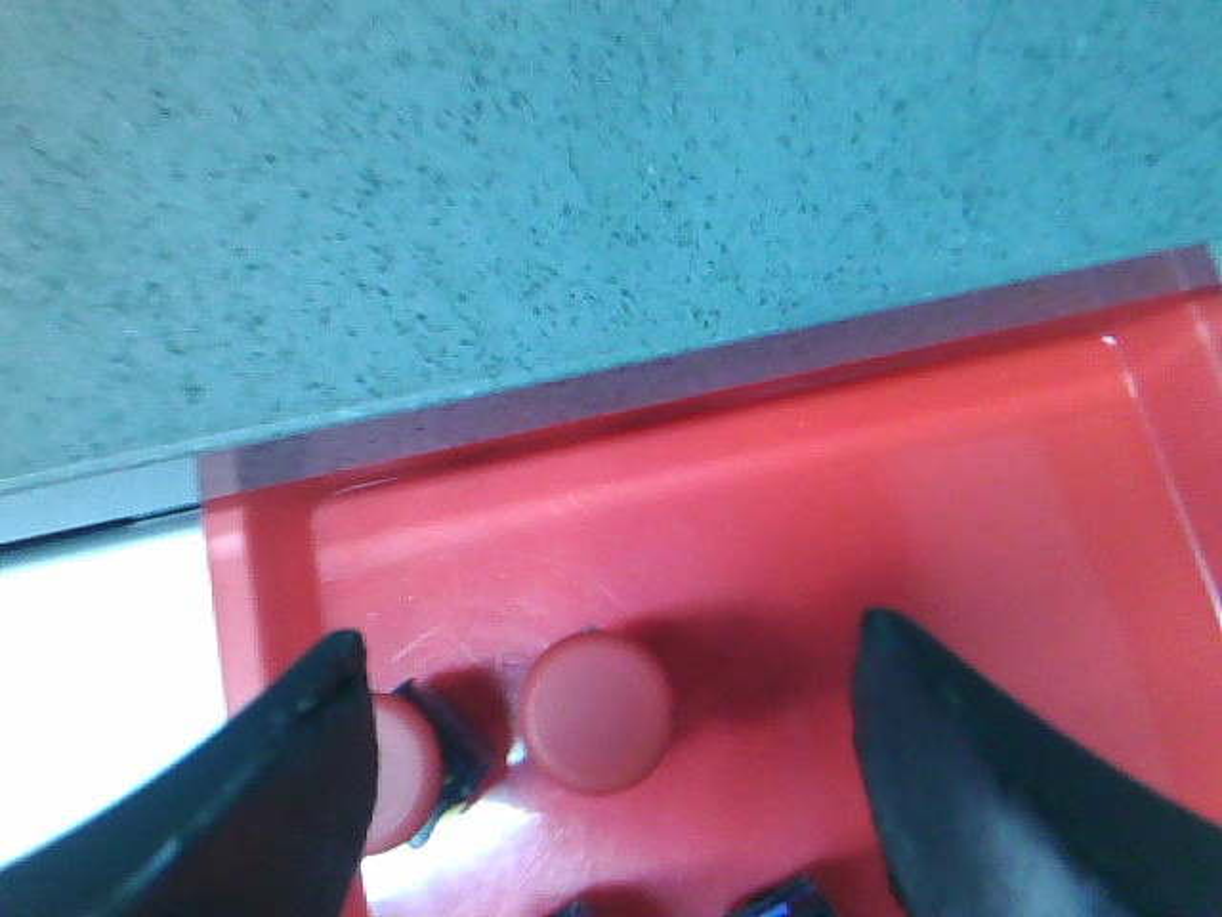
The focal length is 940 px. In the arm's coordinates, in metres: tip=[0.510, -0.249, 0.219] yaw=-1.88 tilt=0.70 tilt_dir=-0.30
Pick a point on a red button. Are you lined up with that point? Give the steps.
Red button: at (598, 715)
Spot straight below the gripper: (634, 734)
Error right in the picture ≈ -0.008 m
Error up in the picture ≈ 0.005 m
Picture right, in the arm's axes = (cos(yaw), sin(yaw)) = (cos(-1.88), sin(-1.88)) = (-0.304, -0.953)
Picture up, in the arm's axes = (-sin(yaw), cos(yaw)) = (0.953, -0.304)
Move = error right × picture right + error up × picture up = -0.008 × (-0.304, -0.953) + 0.005 × (0.953, -0.304) = (0.007, 0.006) m
Goal = tip + move = (0.510, -0.249) + (0.007, 0.006) = (0.517, -0.243) m
Length of the move = √(0.007² + 0.006²) = 0.009 m
Lined up (within 0.02 m)? 0.009 < 0.02, so yes
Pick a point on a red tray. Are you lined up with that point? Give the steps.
Red tray: at (915, 499)
Spot straight below the gripper: (634, 734)
Error right in the picture ≈ 0.096 m
Error up in the picture ≈ 0.076 m
Picture right, in the arm's axes = (cos(yaw), sin(yaw)) = (cos(-1.88), sin(-1.88)) = (-0.304, -0.953)
Picture up, in the arm's axes = (-sin(yaw), cos(yaw)) = (0.953, -0.304)
Move = error right × picture right + error up × picture up = 0.096 × (-0.304, -0.953) + 0.076 × (0.953, -0.304) = (0.043, -0.115) m
Goal = tip + move = (0.510, -0.249) + (0.043, -0.115) = (0.553, -0.364) m
Length of the move = √(0.043² + (-0.115)²) = 0.123 m
Lined up (within 0.02 m)? 0.123 ≥ 0.02, so no
